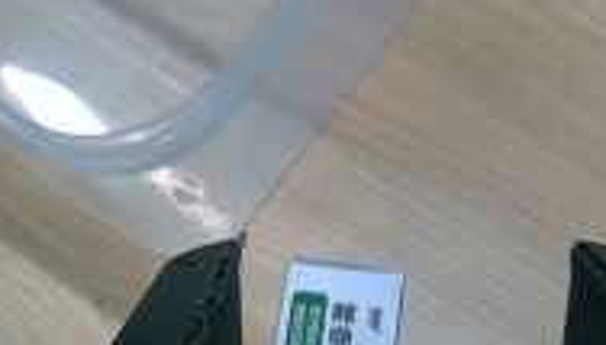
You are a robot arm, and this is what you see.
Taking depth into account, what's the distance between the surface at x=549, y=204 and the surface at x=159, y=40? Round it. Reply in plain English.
approx 17 cm
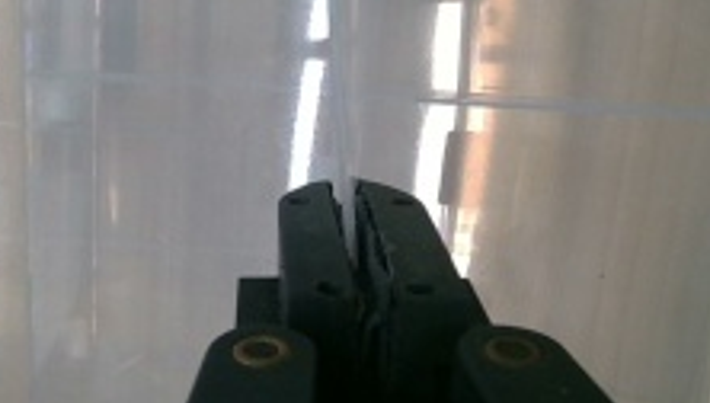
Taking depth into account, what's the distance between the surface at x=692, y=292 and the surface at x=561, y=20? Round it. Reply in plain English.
approx 11 cm
